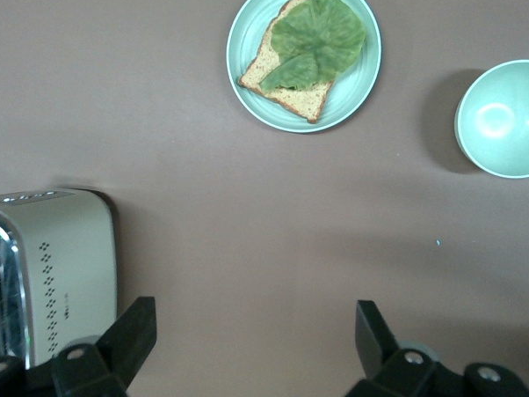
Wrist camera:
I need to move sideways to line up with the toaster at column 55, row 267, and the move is 25cm to the left.
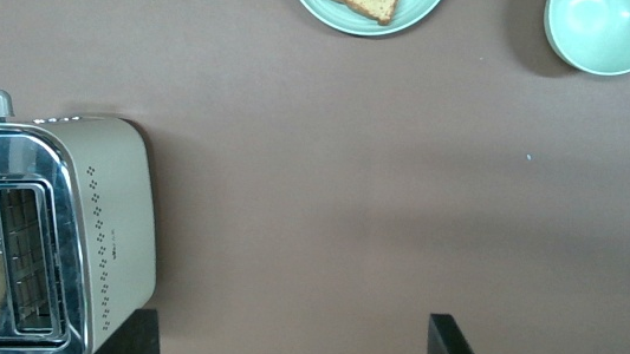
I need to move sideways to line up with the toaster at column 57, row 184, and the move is 22cm to the left.
